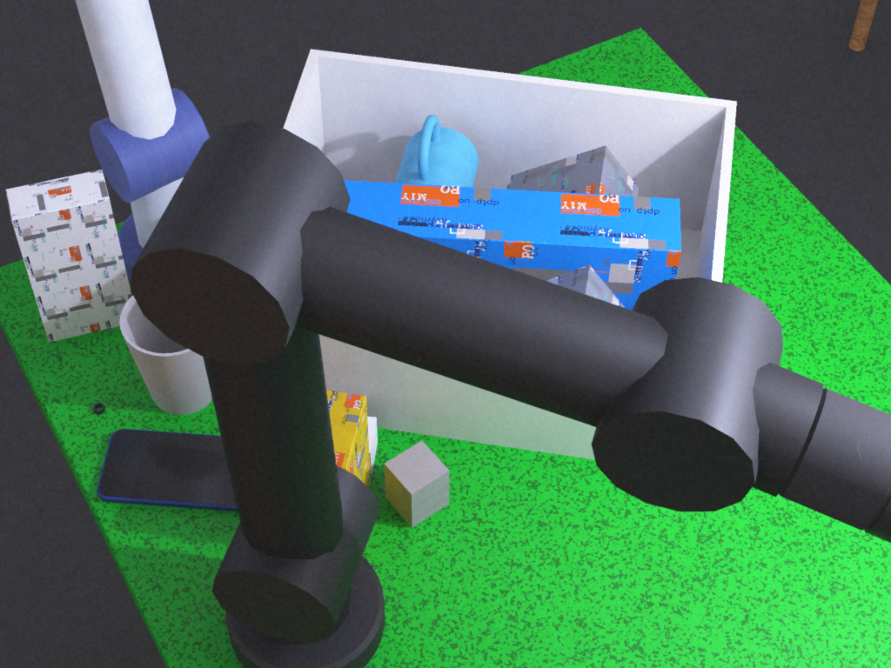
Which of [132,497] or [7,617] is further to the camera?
[7,617]

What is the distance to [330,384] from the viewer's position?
53.22 inches

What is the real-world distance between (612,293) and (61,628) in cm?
104.5

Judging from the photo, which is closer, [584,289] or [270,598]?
[270,598]

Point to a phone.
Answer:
(166,470)

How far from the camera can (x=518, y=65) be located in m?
2.723

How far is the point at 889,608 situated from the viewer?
1.279 m

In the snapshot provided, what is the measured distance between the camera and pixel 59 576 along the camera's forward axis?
2071mm

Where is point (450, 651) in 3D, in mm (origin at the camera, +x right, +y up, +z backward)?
(4, -258, -1251)

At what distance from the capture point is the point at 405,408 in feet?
4.460

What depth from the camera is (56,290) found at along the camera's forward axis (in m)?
1.399

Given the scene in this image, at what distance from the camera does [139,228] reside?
1453 millimetres

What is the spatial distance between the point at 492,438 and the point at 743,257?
1.110 feet

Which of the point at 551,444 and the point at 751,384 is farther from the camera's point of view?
the point at 551,444

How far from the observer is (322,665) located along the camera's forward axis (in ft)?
3.948

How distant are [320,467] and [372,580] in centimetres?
22.9

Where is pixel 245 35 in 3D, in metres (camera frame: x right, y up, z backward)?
(-0.358, 0.536, -2.769)

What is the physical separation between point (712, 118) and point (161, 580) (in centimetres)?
64.5

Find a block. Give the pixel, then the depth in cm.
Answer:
[417,484], 129.0 cm
